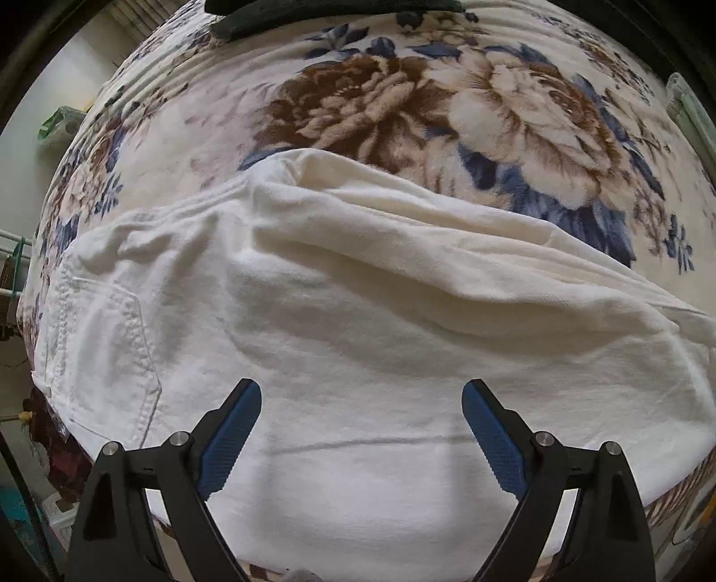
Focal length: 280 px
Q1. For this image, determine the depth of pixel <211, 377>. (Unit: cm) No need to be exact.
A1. 15cm.

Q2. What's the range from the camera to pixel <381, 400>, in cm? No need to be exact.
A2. 14cm.

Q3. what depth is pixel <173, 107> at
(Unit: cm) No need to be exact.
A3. 20cm.

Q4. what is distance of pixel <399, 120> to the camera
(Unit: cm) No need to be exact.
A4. 16cm.

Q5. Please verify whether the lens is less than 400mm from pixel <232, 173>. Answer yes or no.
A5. Yes.

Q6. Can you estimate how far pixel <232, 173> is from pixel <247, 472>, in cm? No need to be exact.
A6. 20cm.

